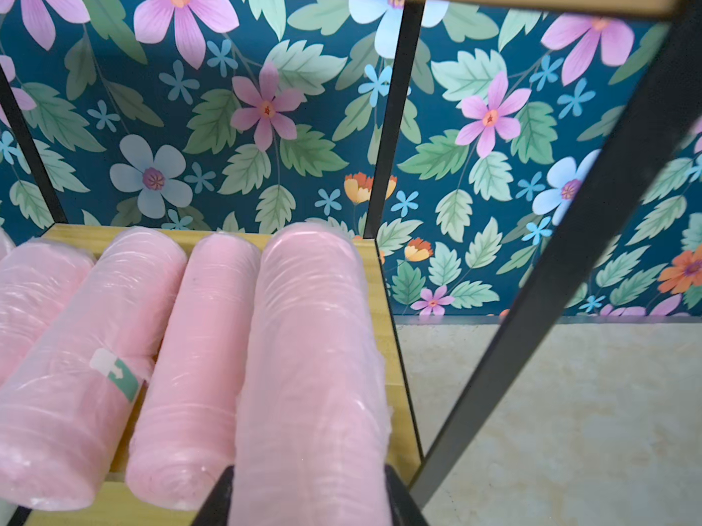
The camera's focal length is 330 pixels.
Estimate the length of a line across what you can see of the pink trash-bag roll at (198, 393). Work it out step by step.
Actual span ≈ 13.4 cm
Edge pixels: (165, 507), (244, 239)
Apparent span = √((244 - 165)² + (507 - 239)²) = 279 px
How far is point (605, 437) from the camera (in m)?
0.373
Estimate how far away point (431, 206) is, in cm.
42.1
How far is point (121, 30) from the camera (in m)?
0.293
